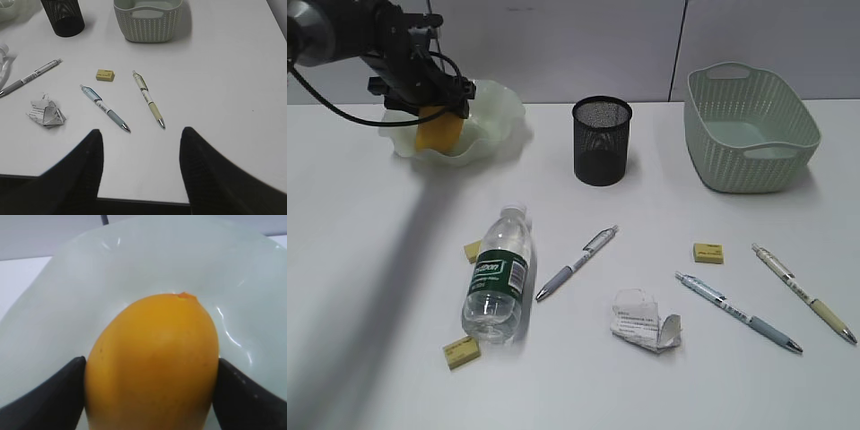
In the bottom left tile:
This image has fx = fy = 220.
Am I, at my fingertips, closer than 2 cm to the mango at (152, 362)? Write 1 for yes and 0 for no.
0
